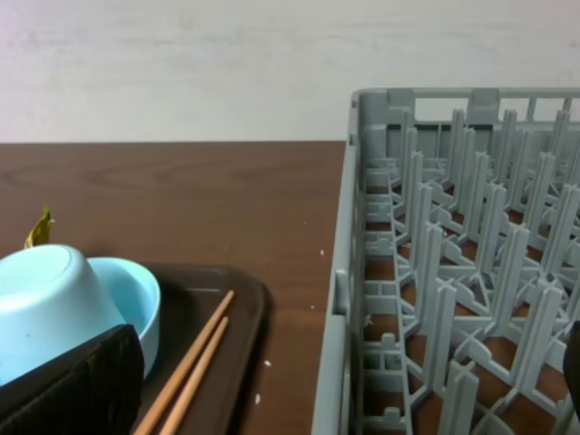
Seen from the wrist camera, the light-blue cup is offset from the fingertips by 159 mm to the left.
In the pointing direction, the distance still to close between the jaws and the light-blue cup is 112 mm.
